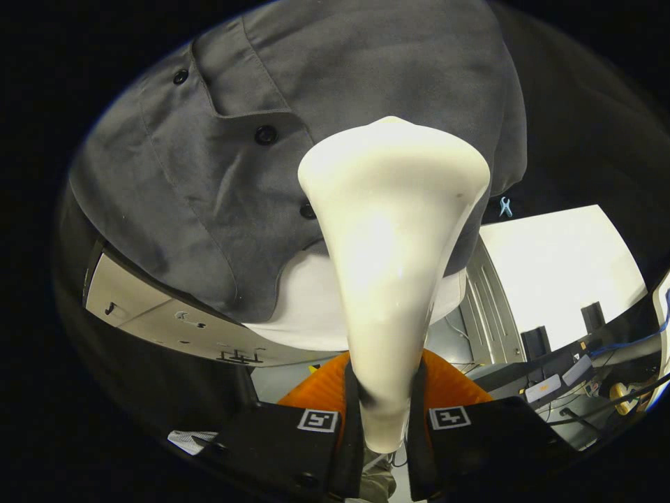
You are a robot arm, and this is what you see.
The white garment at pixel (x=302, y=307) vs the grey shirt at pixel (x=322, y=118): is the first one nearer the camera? no
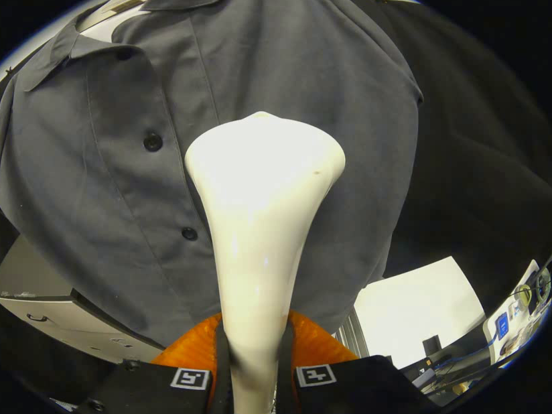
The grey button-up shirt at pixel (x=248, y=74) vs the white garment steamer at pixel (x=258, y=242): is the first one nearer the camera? no
